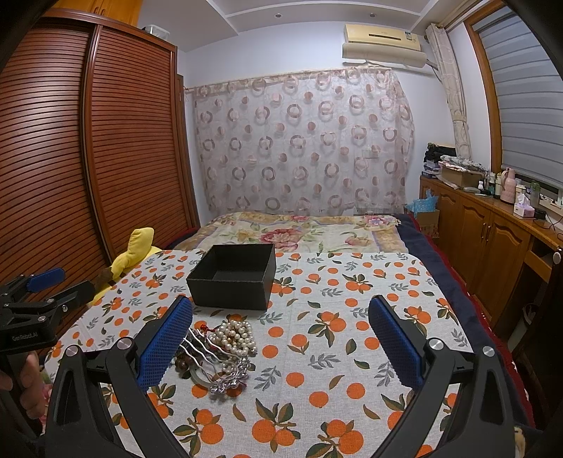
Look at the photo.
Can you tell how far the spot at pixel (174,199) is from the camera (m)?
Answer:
1.28
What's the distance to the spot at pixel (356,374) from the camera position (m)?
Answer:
0.21
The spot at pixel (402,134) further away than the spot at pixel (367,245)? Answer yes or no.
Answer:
yes
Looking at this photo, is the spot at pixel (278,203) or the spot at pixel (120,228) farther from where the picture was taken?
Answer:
spot at pixel (278,203)
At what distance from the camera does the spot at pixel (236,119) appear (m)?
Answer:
2.02
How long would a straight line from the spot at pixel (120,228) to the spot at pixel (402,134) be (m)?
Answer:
2.42
